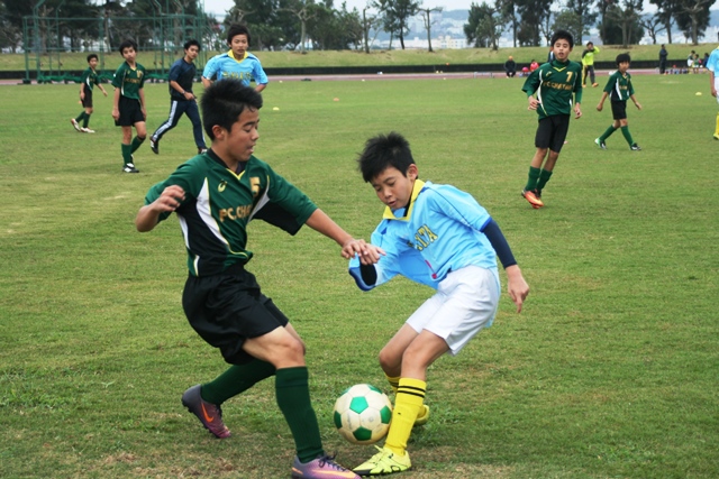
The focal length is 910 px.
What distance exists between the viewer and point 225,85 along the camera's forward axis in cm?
408

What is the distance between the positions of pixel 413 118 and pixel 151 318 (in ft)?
60.0

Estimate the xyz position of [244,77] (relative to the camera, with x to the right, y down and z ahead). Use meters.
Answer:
(-1.74, -2.45, 13.80)

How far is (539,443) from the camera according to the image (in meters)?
4.22

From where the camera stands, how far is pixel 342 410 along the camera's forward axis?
415 centimetres

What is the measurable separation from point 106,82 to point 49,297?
149ft

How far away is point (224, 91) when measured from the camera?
13.4 feet

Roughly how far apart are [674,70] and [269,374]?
56831 mm

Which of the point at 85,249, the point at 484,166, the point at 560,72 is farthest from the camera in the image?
the point at 484,166

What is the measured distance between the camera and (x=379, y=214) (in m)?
10.2

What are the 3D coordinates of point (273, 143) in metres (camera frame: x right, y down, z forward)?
(-1.74, -1.95, 18.42)

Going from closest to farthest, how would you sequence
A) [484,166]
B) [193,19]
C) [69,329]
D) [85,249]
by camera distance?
[69,329], [85,249], [484,166], [193,19]

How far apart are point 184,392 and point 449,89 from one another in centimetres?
3697

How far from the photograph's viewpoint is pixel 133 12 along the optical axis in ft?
250

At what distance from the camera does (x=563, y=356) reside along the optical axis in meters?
5.47

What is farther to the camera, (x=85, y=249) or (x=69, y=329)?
(x=85, y=249)

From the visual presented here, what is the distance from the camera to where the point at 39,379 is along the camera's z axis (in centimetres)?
515

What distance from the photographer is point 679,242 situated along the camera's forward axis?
8.66 metres

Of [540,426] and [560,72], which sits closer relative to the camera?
[540,426]

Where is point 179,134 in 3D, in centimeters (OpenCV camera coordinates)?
(-422, -247, 2133)

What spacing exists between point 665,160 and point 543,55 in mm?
60611

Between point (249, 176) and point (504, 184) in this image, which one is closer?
point (249, 176)

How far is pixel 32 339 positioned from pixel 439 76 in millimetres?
54051
